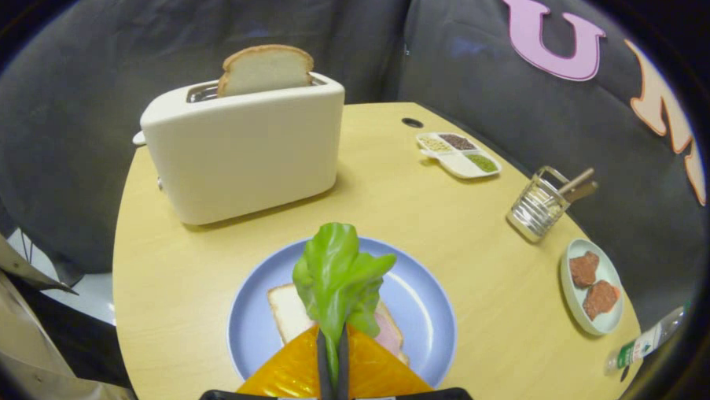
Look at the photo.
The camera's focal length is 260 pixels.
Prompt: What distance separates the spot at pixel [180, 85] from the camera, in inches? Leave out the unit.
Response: 19.9

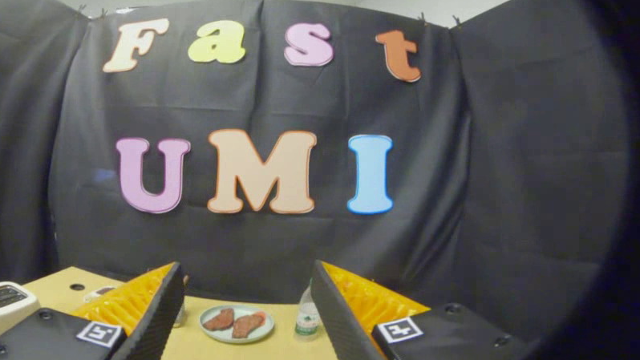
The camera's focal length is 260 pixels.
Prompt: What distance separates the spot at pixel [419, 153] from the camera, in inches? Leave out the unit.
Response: 36.6

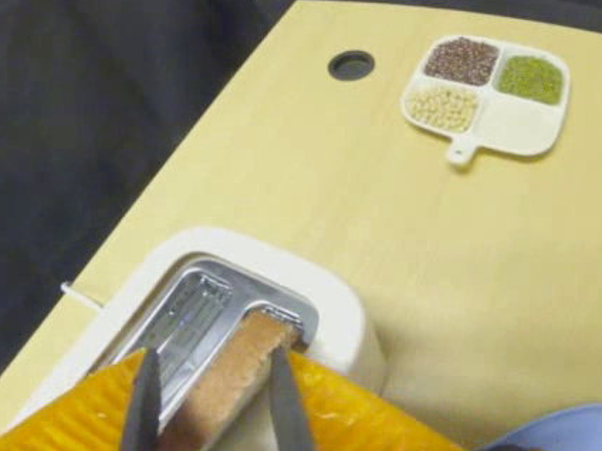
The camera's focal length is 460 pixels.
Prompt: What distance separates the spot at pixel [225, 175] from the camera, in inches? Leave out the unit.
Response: 17.5

